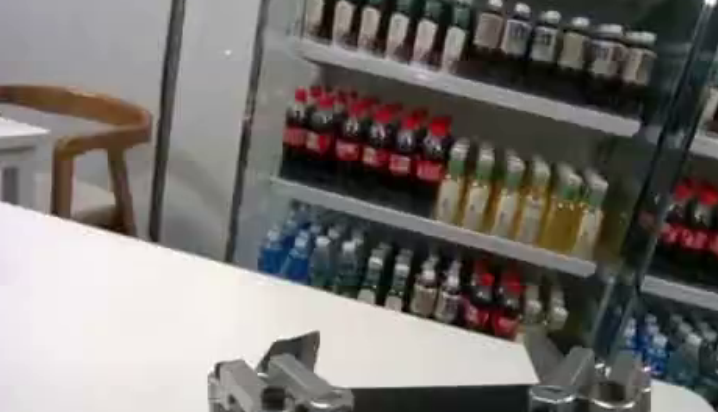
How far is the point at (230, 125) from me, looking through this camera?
204 cm
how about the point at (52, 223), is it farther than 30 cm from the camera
yes
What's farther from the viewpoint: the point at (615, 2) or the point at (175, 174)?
the point at (175, 174)
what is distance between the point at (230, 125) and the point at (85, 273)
153 cm
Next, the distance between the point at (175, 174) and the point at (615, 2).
168 cm
